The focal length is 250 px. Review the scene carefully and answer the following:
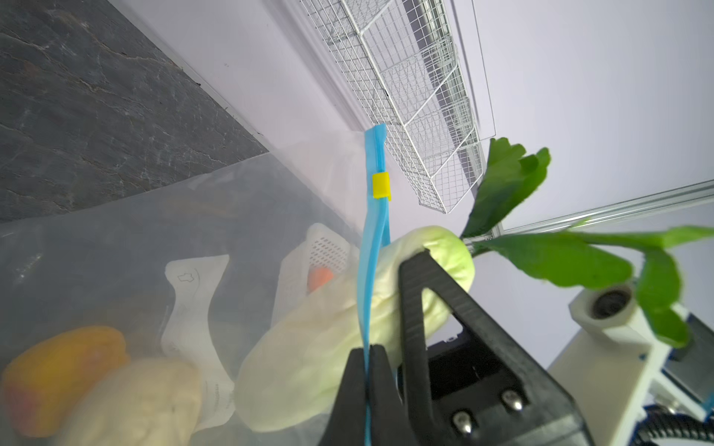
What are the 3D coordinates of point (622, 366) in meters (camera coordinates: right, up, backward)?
(0.120, -0.064, -0.116)

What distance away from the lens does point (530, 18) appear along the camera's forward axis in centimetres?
37.6

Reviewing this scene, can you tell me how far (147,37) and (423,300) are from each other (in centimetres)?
52.5

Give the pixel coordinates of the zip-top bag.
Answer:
(115, 239)

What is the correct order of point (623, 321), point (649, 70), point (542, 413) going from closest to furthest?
point (542, 413) < point (623, 321) < point (649, 70)

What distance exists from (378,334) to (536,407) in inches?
2.51

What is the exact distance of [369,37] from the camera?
1.342 ft

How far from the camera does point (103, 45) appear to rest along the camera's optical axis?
32.6 centimetres

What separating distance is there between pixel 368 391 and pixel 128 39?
0.52 m

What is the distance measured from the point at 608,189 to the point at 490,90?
0.49 meters

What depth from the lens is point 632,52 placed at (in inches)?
16.13

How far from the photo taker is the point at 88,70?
0.30 m

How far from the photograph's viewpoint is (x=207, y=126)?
426 millimetres

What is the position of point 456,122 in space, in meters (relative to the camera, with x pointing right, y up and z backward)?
(0.186, 0.178, -0.495)

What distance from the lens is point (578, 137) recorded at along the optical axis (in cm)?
54.2

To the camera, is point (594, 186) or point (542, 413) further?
point (594, 186)

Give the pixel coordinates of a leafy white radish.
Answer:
(305, 348)

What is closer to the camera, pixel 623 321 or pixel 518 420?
pixel 518 420

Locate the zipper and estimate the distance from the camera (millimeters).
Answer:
[372,270], 110 millimeters

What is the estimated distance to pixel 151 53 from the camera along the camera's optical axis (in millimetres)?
376
